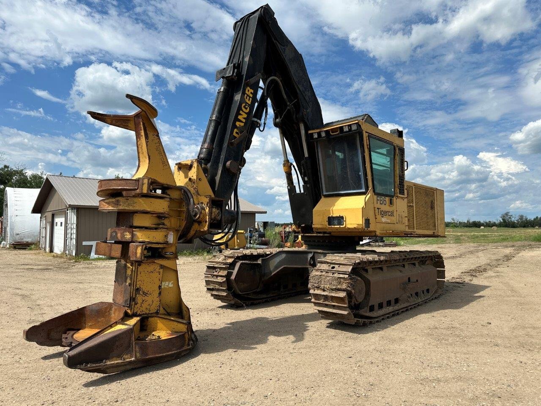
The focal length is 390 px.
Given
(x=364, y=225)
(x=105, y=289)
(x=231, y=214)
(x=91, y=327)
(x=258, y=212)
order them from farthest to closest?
(x=258, y=212) > (x=105, y=289) > (x=364, y=225) > (x=231, y=214) > (x=91, y=327)

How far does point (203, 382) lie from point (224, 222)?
2.33 metres

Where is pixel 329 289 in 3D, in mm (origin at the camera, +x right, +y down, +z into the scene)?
(938, 1375, 6230)

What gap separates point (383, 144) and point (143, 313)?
5.83 m

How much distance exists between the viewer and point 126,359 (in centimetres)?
428

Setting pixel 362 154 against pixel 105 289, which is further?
pixel 105 289

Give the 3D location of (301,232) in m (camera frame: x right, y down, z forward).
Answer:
(0.69, 0.66, 8.84)

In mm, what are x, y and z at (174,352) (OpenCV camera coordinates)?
(-1146, 1775, 4668)

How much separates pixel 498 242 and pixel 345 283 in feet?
98.4

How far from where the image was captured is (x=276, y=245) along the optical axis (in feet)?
82.9

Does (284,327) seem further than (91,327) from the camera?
Yes

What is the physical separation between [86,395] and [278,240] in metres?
22.0

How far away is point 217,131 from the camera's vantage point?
6238 millimetres

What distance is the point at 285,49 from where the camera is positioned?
755cm

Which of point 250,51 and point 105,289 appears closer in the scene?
point 250,51

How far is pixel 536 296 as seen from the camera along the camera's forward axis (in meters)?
9.38

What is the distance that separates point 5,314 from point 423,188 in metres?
9.63

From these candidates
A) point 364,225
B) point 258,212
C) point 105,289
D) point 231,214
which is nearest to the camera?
point 231,214

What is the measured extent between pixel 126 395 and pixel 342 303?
3.39 meters

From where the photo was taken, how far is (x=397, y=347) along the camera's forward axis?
5426 mm

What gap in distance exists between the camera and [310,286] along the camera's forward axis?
638 cm

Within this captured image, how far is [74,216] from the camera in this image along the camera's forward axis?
21547mm

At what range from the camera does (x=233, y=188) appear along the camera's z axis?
6230mm
